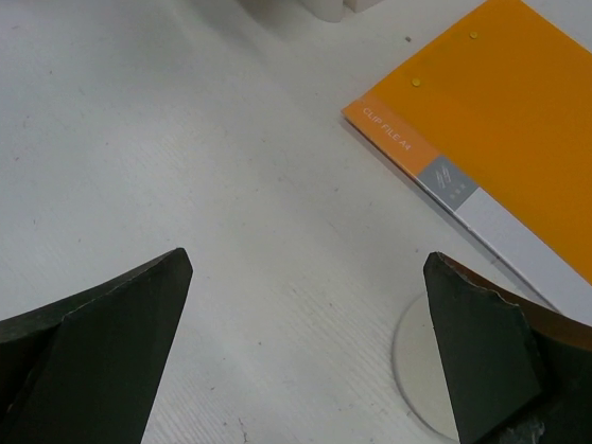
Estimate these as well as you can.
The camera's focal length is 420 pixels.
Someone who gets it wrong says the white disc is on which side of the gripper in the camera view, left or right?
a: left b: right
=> a
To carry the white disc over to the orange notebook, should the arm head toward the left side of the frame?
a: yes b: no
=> b
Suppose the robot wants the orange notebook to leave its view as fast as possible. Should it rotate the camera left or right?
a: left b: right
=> a
